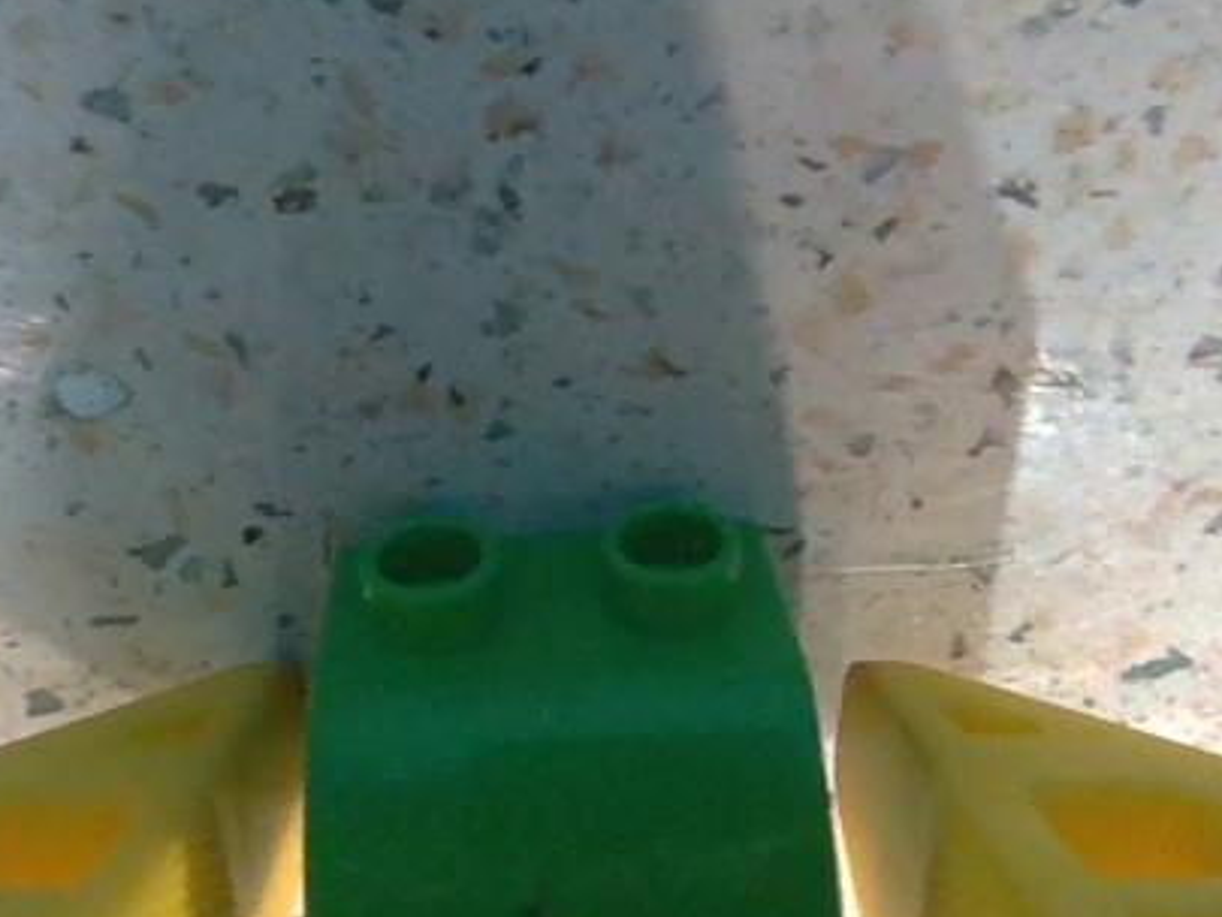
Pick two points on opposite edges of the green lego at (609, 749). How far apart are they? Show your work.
True size ≈ 3.1 cm
Opposite edges: (309, 749), (819, 749)
Apparent size = 819 − 309 = 510 px
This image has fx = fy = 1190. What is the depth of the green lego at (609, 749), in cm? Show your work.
Depth = focal length × true size / apparent size = 1190 × 3.1 / 510 = 7.2 cm
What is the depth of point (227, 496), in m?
0.084
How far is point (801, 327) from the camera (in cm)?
8.1
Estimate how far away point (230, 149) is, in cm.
7.4
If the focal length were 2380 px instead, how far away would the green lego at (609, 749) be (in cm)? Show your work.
Depth = focal length × true size / apparent size = 2380 × 3.1 / 510 = 14.5 cm
